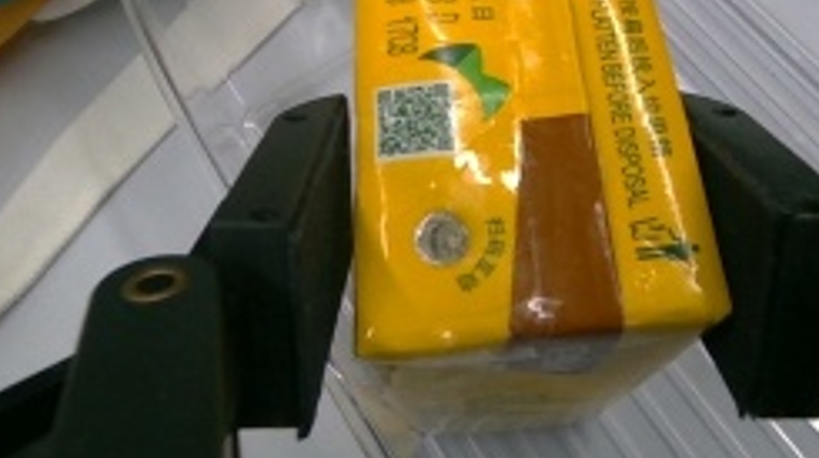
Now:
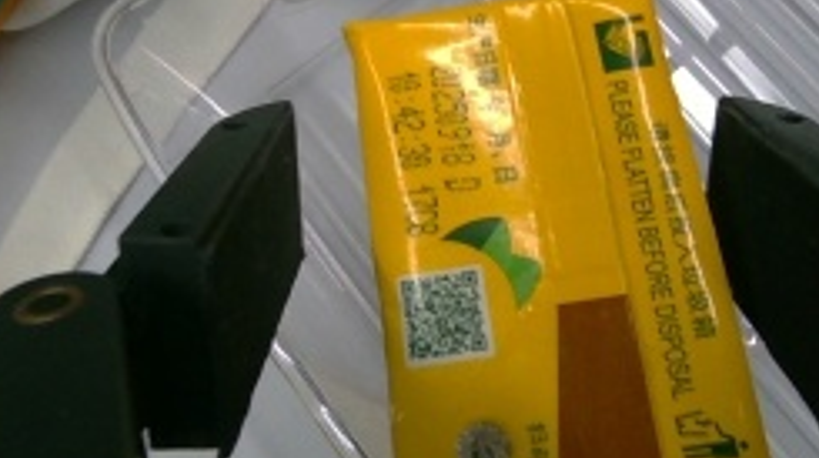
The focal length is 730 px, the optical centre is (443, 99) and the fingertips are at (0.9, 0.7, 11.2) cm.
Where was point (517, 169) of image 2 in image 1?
[494, 9]
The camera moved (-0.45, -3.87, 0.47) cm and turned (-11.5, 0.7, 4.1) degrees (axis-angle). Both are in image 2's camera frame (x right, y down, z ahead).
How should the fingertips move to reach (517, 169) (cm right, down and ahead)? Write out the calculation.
Same point in image 1: (494, 9)
Lens distortion: small
Without the rotation = (494, 9) rotated by (11.5, -0.7, -4.1) degrees = (475, -149)
Disparity in y = -149 − 169 = -318 px
Pixels from centre = -149 − 99 = -248 px
Depth = (focal length × move down − pixels from centre × move ahead) ÷ disparity = (730 × (-3.87) − (-248) × 0.47) ÷ (-318) = (-2825.1 − (-116.56)) ÷ (-318) = -2708.54 ÷ (-318) = 8.5 cm
Right of the camera = (x − centre x) × depth ÷ focal length = (517 − 443) × 8.5 ÷ 730 = 0.9 cm
Down from the camera = (y − centre y) × depth ÷ focal length = (169 − 99) × 8.5 ÷ 730 = 0.8 cm
From the fingertips = (right, down, depth) − fingertips = (0.9, 0.8, 8.5) − (0.9, 0.7, 11.2) = (0.0, 0.1, -2.7) cm
Between the fingers? maybe
